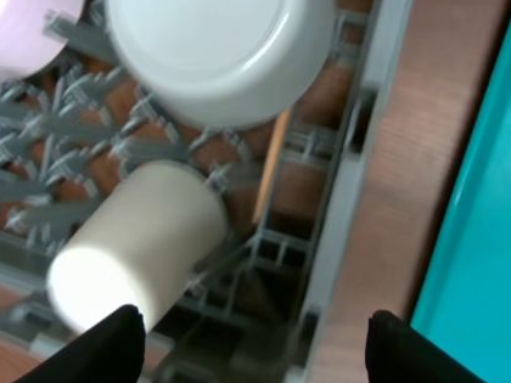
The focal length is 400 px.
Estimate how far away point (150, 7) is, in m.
0.180
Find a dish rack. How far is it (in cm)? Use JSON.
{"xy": [0, 157], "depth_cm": 30.3}
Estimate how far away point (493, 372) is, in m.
0.246
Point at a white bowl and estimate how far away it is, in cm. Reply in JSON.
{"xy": [222, 31], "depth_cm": 17.3}
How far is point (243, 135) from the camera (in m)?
0.268
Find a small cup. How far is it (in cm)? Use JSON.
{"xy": [153, 230], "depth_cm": 20.8}
